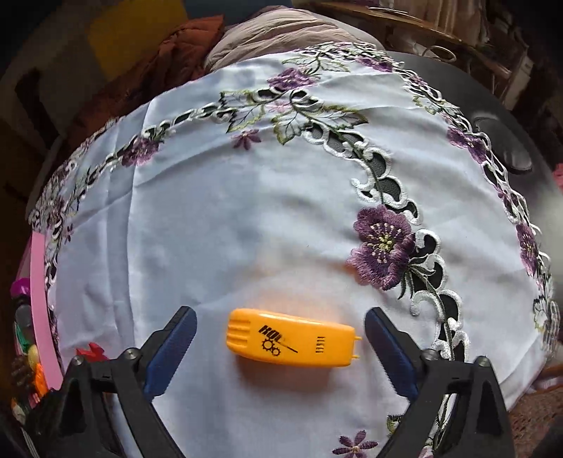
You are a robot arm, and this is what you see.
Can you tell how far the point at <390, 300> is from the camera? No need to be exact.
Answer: approximately 12 centimeters
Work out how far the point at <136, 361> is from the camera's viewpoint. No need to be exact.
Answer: approximately 6 centimeters
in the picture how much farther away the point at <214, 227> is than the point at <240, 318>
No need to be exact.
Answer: approximately 5 centimeters
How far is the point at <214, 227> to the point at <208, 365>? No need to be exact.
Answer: approximately 10 centimeters
